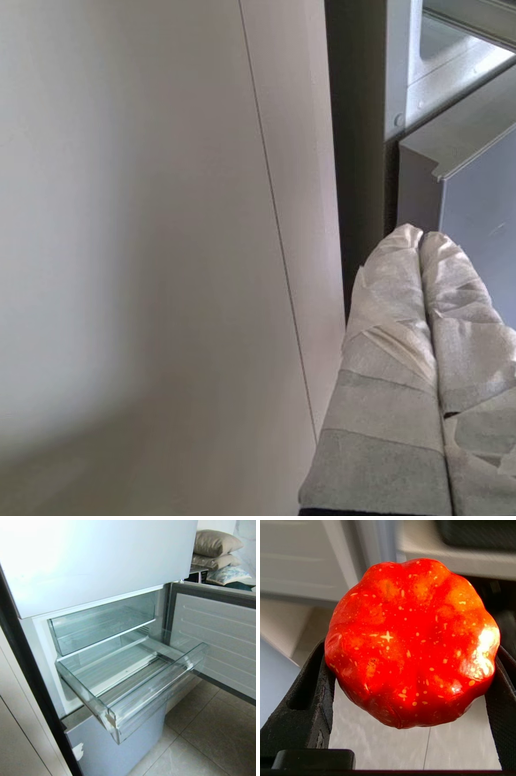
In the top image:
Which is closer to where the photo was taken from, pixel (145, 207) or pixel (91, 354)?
Pixel (145, 207).
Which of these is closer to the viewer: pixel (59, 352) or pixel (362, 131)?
Pixel (59, 352).
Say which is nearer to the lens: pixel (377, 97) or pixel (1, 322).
Pixel (1, 322).
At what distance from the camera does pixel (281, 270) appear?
41.5 centimeters.
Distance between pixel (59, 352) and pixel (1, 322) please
4.3 centimeters.
